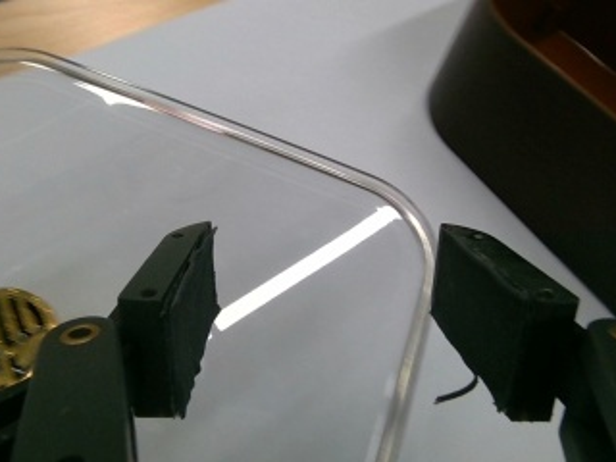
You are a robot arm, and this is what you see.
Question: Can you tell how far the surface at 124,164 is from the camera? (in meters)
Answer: Maybe 0.18m.

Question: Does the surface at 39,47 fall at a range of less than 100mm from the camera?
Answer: no

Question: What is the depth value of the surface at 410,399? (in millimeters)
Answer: Around 155mm.

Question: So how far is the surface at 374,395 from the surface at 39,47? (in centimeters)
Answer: 26cm or so.

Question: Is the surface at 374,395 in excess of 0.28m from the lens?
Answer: no

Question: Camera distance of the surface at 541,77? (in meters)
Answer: 0.16m, roughly.

